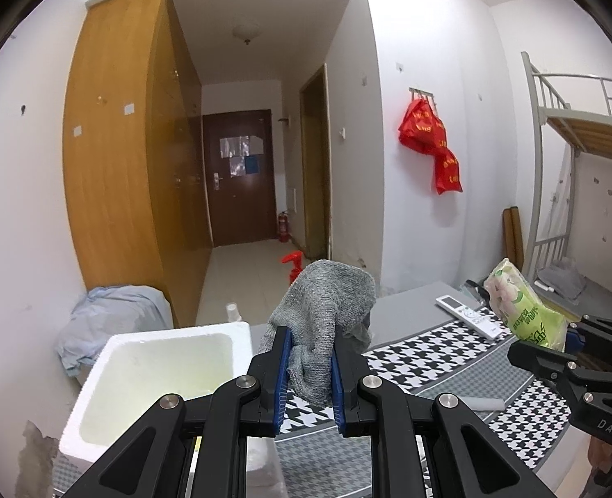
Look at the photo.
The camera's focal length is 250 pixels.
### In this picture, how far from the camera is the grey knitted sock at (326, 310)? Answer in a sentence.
The distance from the camera to the grey knitted sock at (326, 310) is 0.4 feet.

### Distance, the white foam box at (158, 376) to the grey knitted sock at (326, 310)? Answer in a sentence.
A straight line from the white foam box at (158, 376) to the grey knitted sock at (326, 310) would be 0.8 feet long.

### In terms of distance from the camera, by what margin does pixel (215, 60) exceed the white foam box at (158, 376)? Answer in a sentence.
The depth of pixel (215, 60) minus the depth of the white foam box at (158, 376) comes out to 6.6 feet.

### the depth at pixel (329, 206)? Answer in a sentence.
The camera's distance to pixel (329, 206) comes out to 7.3 feet.

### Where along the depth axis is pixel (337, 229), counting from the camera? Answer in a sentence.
Seen from the camera, pixel (337, 229) lies at a depth of 6.8 feet.

